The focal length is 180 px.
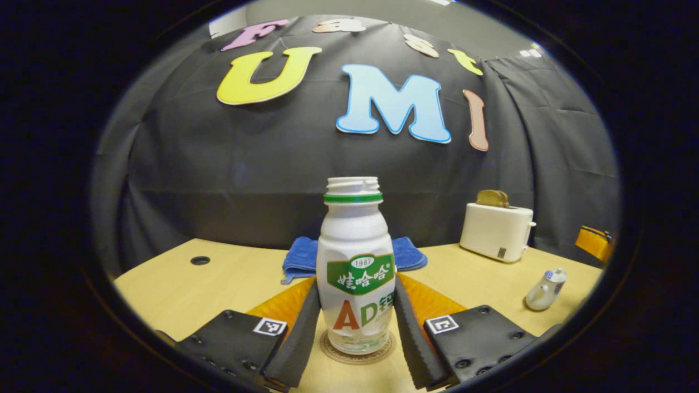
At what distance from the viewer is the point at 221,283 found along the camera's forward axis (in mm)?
244

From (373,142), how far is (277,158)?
9.92 inches

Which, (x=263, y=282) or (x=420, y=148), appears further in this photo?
(x=420, y=148)

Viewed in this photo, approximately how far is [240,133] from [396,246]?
1.815 ft

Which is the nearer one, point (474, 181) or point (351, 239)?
point (351, 239)

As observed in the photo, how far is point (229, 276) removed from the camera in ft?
0.91

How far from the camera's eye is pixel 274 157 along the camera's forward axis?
1.361ft

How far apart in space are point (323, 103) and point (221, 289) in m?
0.55

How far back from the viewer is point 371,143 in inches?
17.36

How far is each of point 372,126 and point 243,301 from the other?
529mm

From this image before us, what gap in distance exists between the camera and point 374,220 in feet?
0.34

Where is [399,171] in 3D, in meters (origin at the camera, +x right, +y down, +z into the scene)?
(0.133, -0.077, 0.456)

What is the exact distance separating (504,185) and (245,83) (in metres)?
1.04

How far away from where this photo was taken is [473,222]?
1.413ft

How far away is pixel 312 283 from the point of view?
0.12 metres

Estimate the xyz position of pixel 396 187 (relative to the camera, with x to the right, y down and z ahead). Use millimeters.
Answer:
(124, -26, 459)

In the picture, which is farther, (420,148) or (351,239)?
(420,148)

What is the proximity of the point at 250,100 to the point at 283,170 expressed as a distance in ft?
0.92

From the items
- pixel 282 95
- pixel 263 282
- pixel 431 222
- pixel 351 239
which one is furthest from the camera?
pixel 431 222

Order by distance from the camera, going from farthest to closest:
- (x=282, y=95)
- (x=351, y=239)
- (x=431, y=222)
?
(x=431, y=222) > (x=282, y=95) > (x=351, y=239)

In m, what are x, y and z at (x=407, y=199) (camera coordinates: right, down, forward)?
(0.159, 0.008, 0.469)

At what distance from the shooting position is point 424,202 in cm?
47.9

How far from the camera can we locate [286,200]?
42.9 cm
